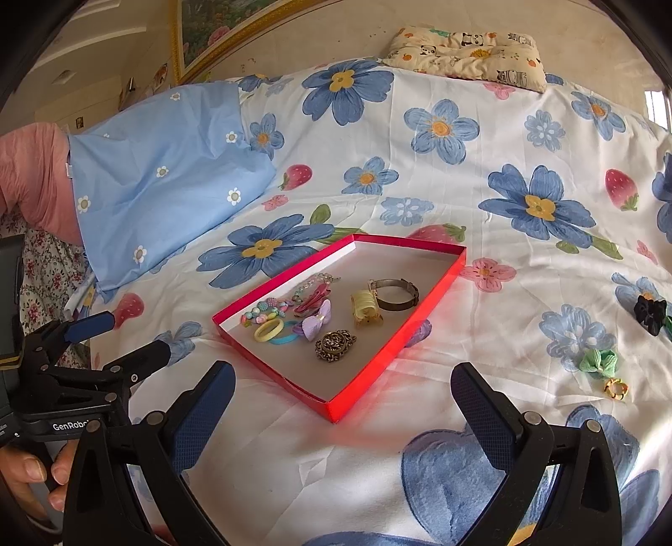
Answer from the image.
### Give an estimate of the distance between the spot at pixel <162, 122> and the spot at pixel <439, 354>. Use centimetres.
roughly 99.5 centimeters

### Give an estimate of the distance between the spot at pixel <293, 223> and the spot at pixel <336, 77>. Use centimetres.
roughly 44.3 centimeters

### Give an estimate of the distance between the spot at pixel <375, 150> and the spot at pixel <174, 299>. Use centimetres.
roughly 57.1 centimeters

